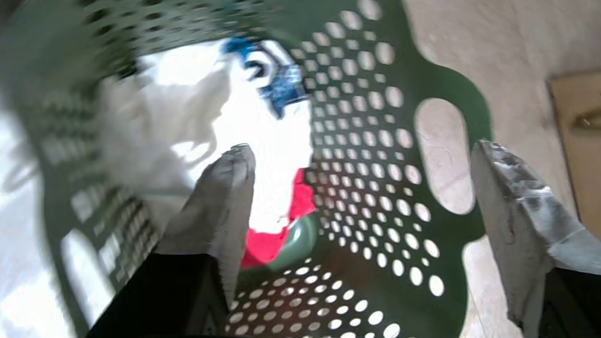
* **distance from camera to the basket at x=377, y=260 (mm):** 480
* **distance point x=334, y=174 to the basket at x=377, y=260 (mm):** 123
* **point x=334, y=174 distance from lens (mm):** 503
* **proximity winner point x=359, y=251 vs point x=273, y=6:** point x=273, y=6
* **camera range to point x=413, y=89 (mm):** 337
* **shallower of point x=336, y=281 and point x=323, y=21:** point x=323, y=21
* **depth at point x=311, y=288 (mm):** 537
* **Euclidean distance point x=273, y=6 to point x=336, y=281 (mm):** 359
